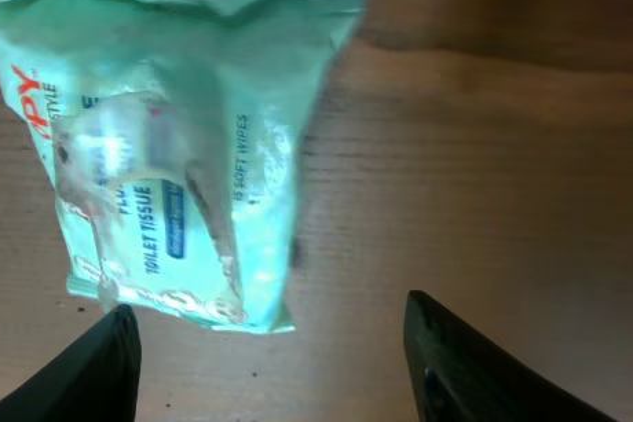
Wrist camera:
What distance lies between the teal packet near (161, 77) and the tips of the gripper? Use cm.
roughly 5.7 cm
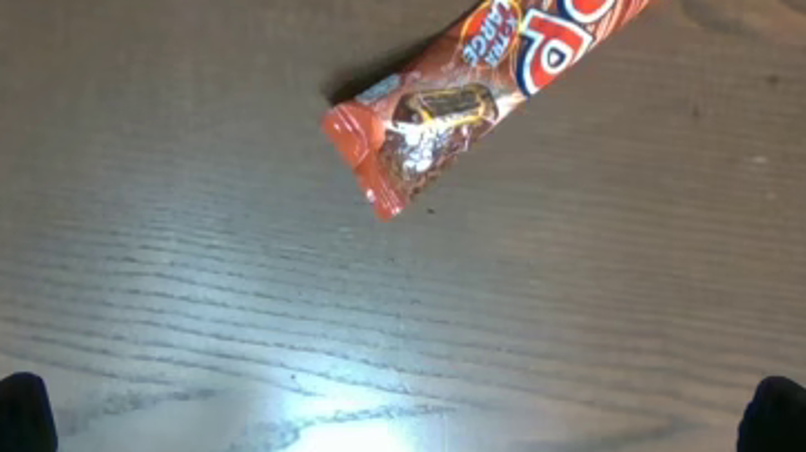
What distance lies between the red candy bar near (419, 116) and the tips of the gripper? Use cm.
roughly 19.4 cm
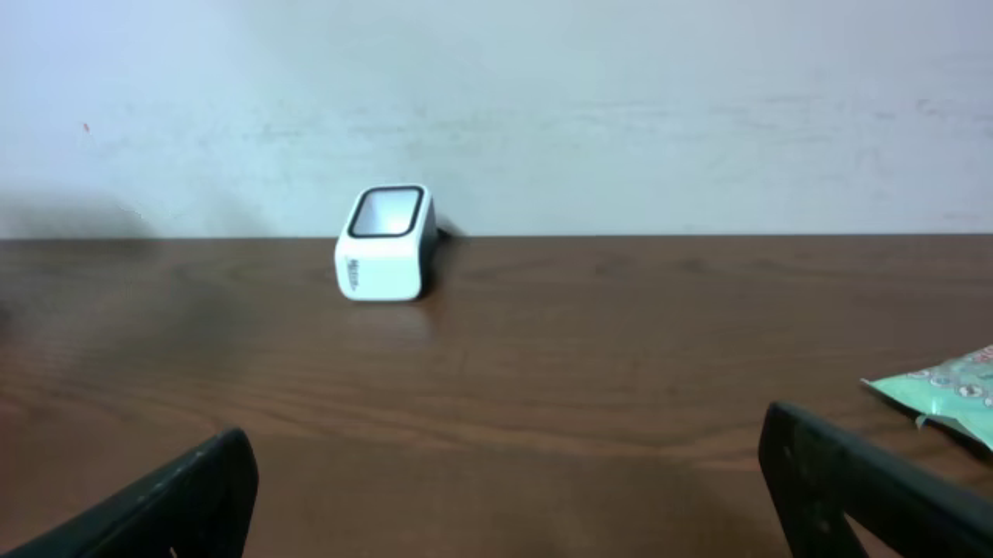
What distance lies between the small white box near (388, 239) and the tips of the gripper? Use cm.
roughly 42.4 cm
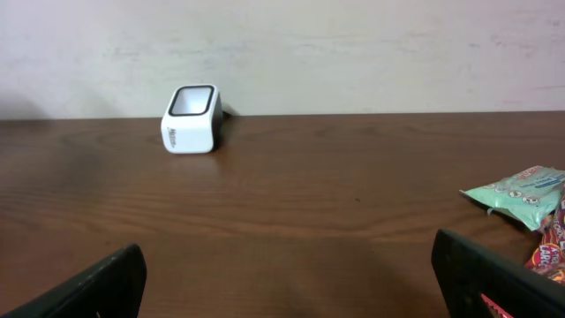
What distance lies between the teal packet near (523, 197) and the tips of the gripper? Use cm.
roughly 34.3 cm
